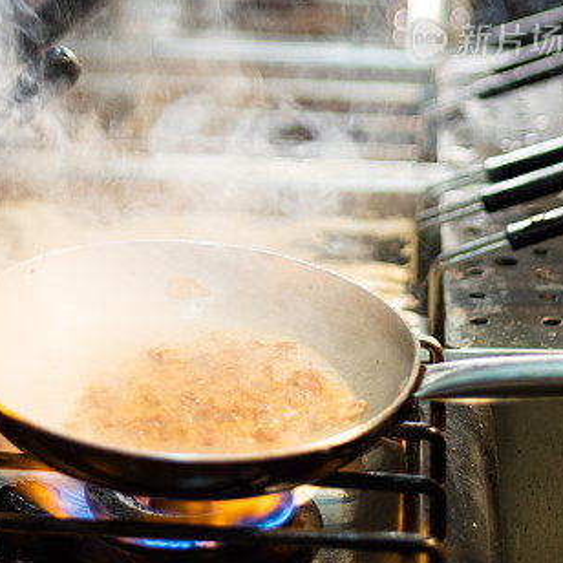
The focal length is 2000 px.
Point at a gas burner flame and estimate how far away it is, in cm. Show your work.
Position in the image: (159, 509)
Opposite edges: (17, 487), (291, 516)
Apparent size = sqrt((291 - 17)^2 + (516 - 487)^2) = 276 px
Real size ≈ 15.2 cm
Distance from the camera = focal length * real size / apparent size = 2000 * 15.2 / 276 = 110.1 cm
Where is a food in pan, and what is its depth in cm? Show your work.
Position in the image: (218, 399)
Opposite edges: (72, 414), (361, 399)
Apparent size = sqrt((361 - 72)^2 + (414 - 399)^2) = 289 px
Real size ≈ 16.2 cm
Distance from the camera = focal length * real size / apparent size = 2000 * 16.2 / 289 = 112.1 cm
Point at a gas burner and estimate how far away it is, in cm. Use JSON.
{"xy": [154, 549], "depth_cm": 106.8}
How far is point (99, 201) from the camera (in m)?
1.537
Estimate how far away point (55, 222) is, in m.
1.505
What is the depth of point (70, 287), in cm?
123.0
